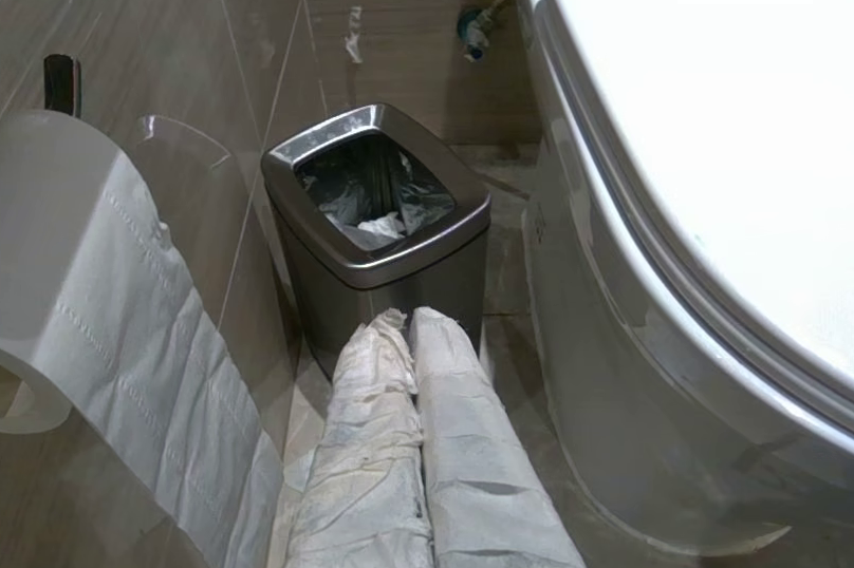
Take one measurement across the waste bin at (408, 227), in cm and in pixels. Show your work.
True size ~ 23.2 cm
Endpoints: (285, 261), (489, 206)
Apparent size = sqrt((489 - 285)**2 + (261 - 206)**2) = 211 px
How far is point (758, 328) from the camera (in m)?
0.370
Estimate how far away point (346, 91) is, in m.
1.176
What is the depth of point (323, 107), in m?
1.186
